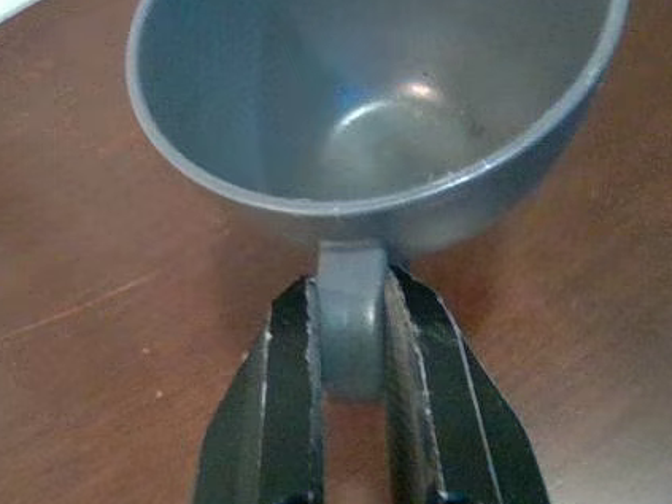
Operator: Roughly how far is the surface at <226, 65> from the surface at <548, 264> in the actual scene? Tell me briefly.
Robot: Just about 0.118 m.
Operator: Roughly how far is the surface at <345, 137> from the surface at <296, 302> in the actual scene? Tell me briefly.
Robot: Just about 0.095 m.
Operator: Roughly how far is the surface at <288, 302> from the surface at <458, 353> in the actual scene? Tell me briefly.
Robot: Just about 0.027 m.
Operator: For my depth test, please say which of the surface at <458, 353> and the surface at <226, 65> is the farther object. Tell me briefly.
Robot: The surface at <226, 65> is the farther one.
Operator: Who's closer to the camera, the surface at <588, 75> or the surface at <548, 264>? Tell me briefly.
Robot: I'd say the surface at <588, 75>.
Operator: Checking: how far is the surface at <288, 302> from my camera right now? Tell me briefly.
Robot: The depth is 0.098 m.
Operator: For this image, determine the depth of the surface at <345, 137>. Tell me briefly.
Robot: About 0.183 m from the camera.
